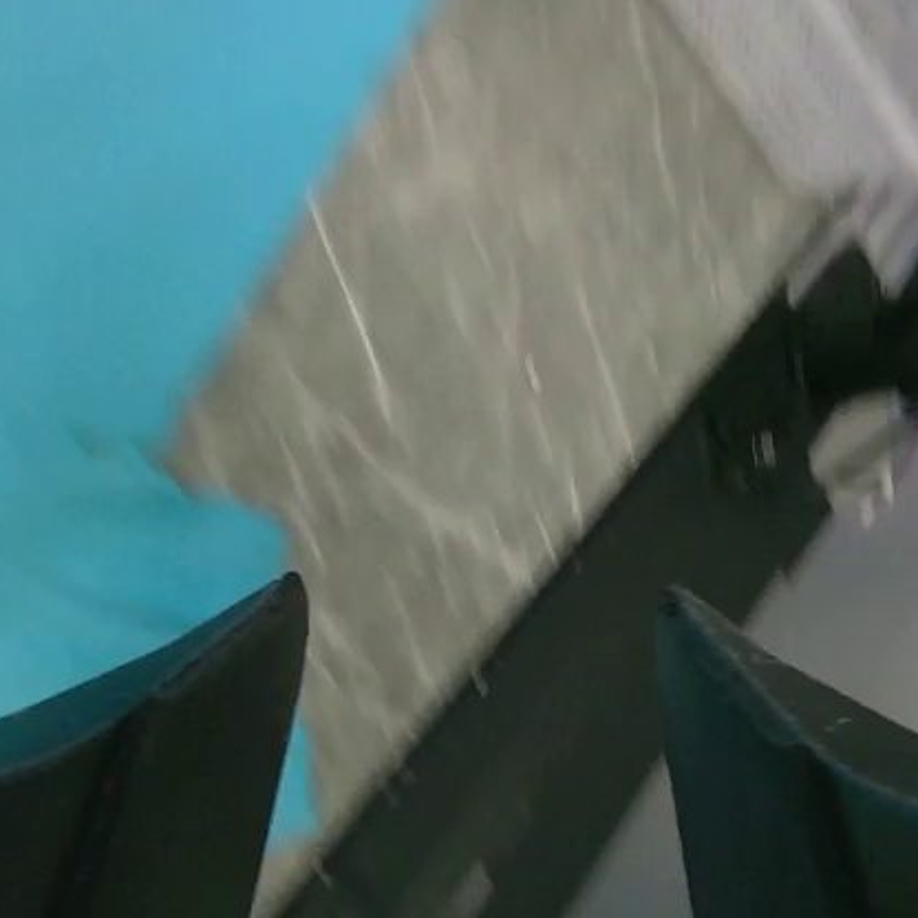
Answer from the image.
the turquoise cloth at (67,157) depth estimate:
31.6 cm
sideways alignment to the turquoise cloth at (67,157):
left: 16.2 cm
